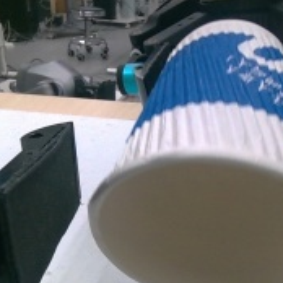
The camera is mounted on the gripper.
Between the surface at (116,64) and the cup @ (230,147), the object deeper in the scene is the surface at (116,64).
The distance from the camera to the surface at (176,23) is 194 mm.
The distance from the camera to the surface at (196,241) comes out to 91 mm.
